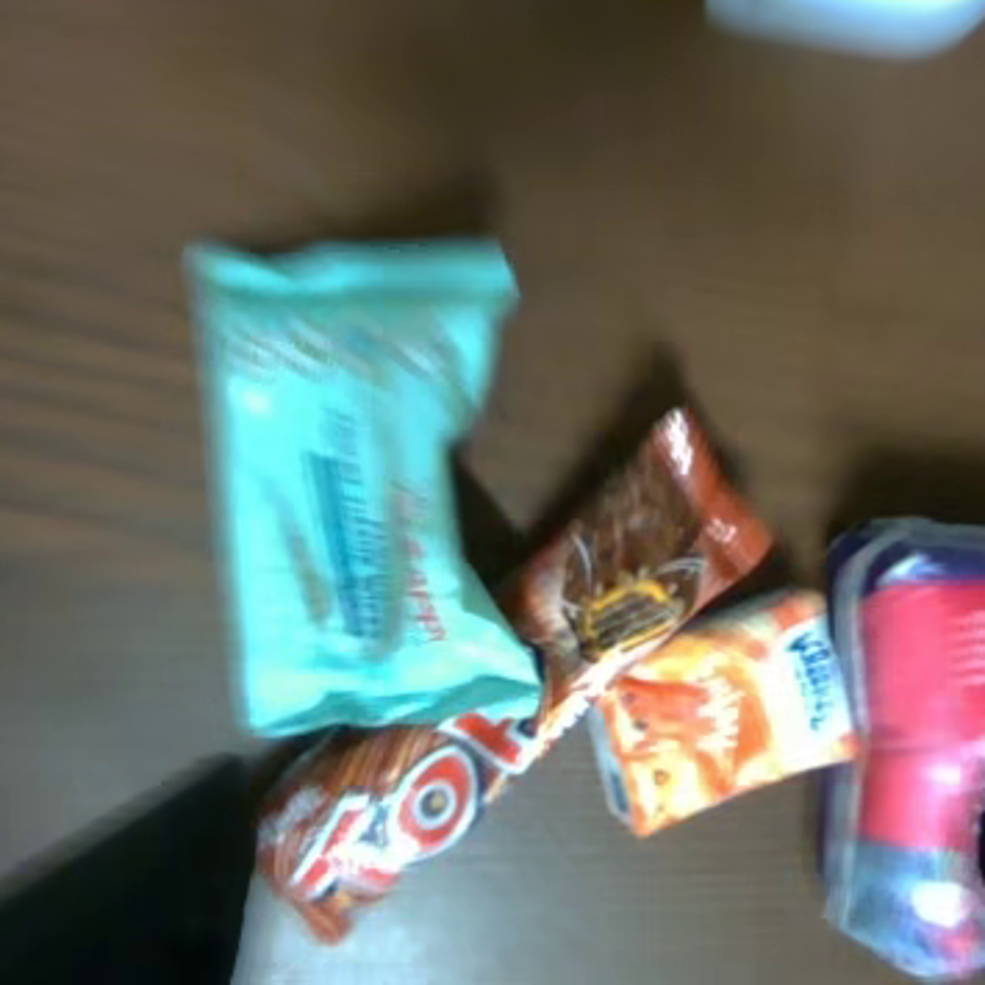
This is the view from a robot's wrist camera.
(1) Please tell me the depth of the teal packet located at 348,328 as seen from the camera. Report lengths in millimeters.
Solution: About 219 mm
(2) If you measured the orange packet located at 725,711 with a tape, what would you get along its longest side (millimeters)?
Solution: About 73 mm
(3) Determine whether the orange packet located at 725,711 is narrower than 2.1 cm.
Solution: No
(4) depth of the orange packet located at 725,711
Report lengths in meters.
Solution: About 0.256 m
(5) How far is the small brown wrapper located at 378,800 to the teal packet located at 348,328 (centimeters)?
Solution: About 12.5 cm
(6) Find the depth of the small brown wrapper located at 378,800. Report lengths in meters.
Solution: About 0.242 m
